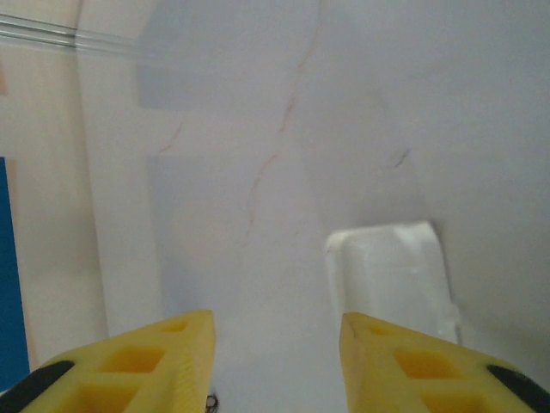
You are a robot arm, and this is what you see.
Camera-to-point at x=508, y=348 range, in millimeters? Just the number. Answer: 87
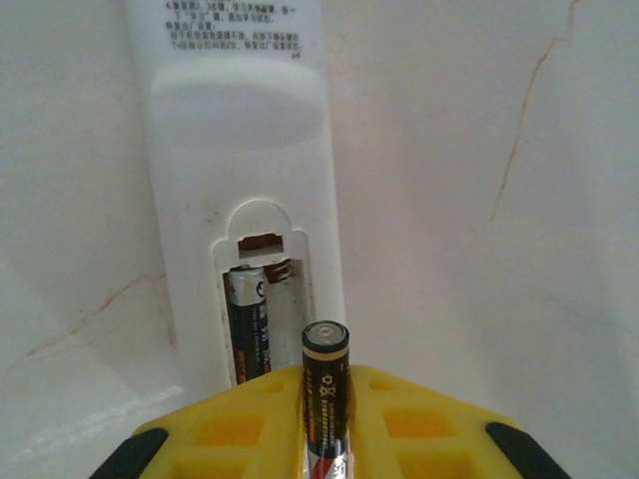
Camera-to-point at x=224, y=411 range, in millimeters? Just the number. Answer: 70
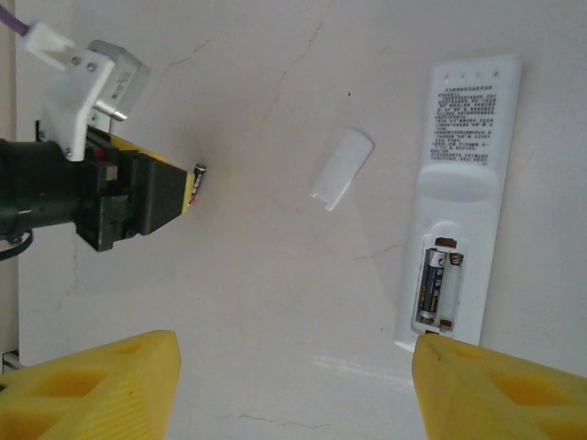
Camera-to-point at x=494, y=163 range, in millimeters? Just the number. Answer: 197
